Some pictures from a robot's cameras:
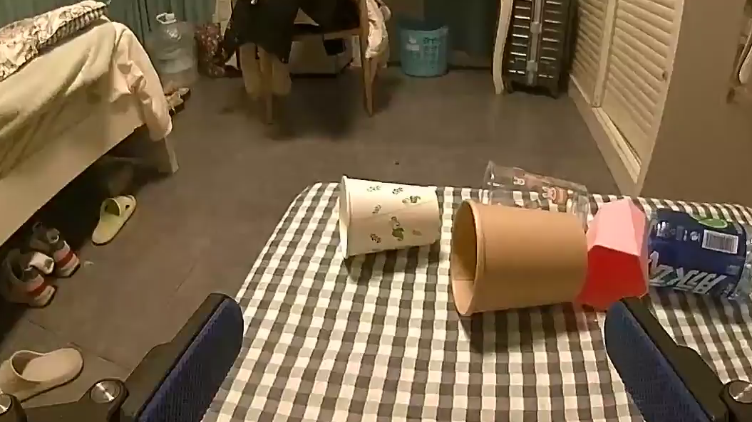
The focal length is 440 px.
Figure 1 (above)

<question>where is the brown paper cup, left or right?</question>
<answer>right</answer>
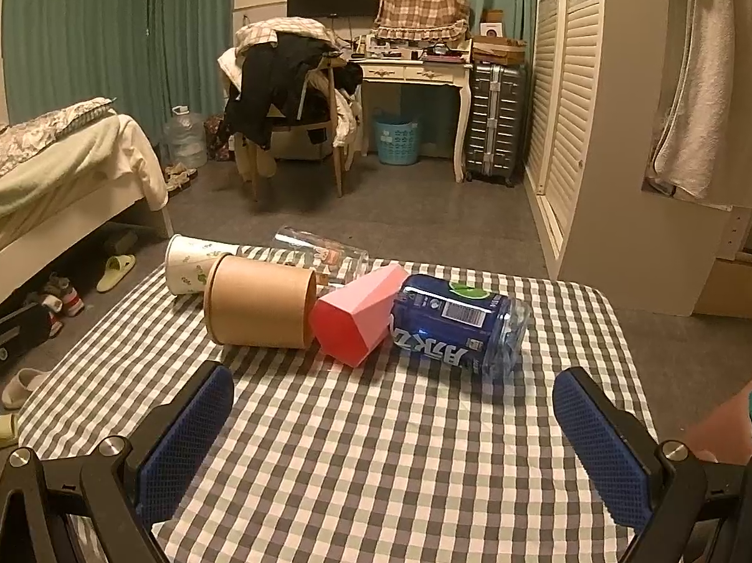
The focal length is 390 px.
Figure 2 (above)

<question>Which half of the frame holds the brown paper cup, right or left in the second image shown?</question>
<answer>left</answer>
